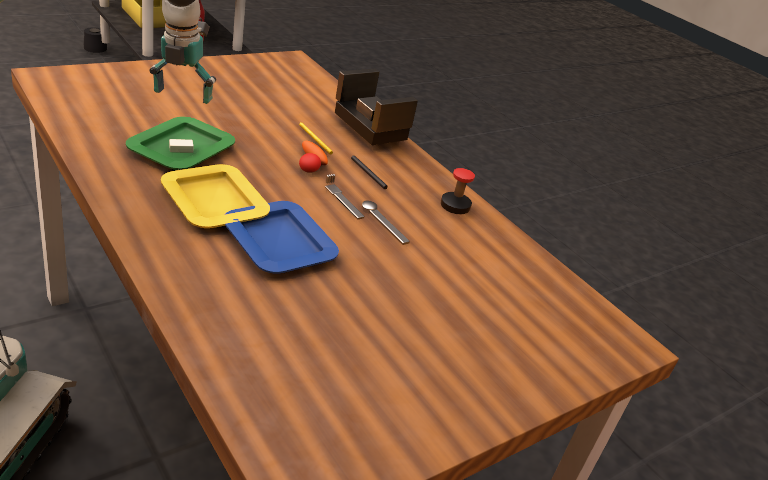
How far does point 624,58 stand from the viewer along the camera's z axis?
5186 mm

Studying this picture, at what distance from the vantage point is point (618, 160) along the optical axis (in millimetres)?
3755

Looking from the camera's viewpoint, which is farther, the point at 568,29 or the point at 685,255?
the point at 568,29

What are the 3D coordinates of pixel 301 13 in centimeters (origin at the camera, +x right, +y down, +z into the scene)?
(-53.2, -146.0, 471.7)

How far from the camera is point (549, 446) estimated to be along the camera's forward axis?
208.0 cm

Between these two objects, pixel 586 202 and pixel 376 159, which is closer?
pixel 376 159

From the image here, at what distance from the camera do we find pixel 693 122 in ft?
14.43

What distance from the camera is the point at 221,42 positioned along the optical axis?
135.52 inches

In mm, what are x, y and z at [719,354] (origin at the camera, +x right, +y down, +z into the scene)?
(1181, 403, 2575)

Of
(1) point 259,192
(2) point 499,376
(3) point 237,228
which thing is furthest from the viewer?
(1) point 259,192

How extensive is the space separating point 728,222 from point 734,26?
3.40 m

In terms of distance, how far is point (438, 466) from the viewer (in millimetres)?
1047

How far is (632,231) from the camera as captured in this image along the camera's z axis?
3.18 meters

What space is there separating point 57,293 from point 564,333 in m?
1.53

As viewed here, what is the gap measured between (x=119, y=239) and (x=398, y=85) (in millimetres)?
2885

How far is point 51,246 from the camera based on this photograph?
205.9cm

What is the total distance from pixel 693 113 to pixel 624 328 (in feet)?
11.75

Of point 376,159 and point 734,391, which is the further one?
point 734,391

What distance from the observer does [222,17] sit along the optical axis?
4.40 metres

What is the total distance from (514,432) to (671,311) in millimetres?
1833

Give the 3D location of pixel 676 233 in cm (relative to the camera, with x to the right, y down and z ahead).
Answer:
(129.4, -2.9, 323.6)

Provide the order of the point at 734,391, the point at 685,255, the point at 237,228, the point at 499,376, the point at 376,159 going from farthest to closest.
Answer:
1. the point at 685,255
2. the point at 734,391
3. the point at 376,159
4. the point at 237,228
5. the point at 499,376

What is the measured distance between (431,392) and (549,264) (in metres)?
0.49
